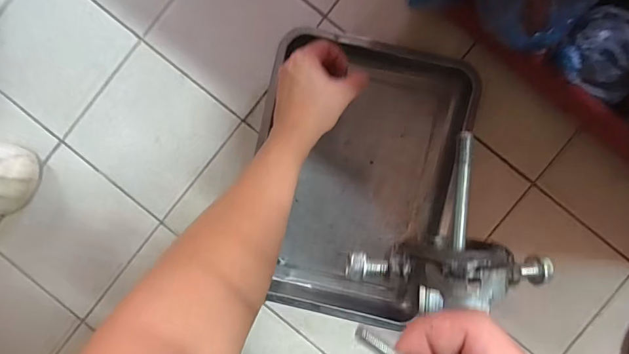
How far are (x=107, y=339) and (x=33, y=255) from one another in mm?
571

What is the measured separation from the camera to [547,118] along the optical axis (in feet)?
2.065

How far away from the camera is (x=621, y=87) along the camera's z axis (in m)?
0.540

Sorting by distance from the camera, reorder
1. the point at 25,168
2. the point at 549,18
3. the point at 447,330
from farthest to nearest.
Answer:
1. the point at 25,168
2. the point at 549,18
3. the point at 447,330

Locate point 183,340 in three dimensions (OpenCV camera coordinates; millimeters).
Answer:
(-70, 87, 231)

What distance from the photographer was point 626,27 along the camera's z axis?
0.520m

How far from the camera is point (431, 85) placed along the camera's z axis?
635 mm

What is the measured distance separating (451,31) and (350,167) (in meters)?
0.244

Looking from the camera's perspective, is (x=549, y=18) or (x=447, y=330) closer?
(x=447, y=330)

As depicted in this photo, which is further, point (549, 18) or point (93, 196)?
point (93, 196)

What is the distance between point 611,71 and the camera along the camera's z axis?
0.532 m

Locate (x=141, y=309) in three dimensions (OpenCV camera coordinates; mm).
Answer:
(-93, 71, 234)

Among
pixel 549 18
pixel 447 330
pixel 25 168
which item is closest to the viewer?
pixel 447 330

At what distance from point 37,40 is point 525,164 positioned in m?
0.754

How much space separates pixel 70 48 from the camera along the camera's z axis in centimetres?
65.2

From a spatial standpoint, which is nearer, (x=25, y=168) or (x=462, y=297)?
(x=462, y=297)

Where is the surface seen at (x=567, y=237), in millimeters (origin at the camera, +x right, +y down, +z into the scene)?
(378, 91, 649)

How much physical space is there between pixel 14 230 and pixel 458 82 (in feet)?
2.334

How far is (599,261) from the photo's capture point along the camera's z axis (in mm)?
645

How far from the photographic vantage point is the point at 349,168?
65.2 cm

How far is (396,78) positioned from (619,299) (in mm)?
466

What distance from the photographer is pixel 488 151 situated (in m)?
0.647

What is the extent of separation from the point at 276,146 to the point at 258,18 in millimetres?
350
